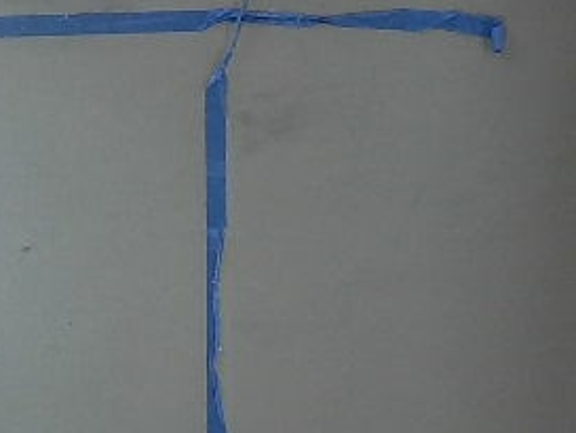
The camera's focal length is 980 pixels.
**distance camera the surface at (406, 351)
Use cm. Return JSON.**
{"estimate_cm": 51.5}

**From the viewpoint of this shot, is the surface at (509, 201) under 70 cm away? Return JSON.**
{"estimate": true}

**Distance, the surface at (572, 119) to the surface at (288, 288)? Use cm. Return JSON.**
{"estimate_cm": 15.9}

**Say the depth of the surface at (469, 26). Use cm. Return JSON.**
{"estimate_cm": 47.1}

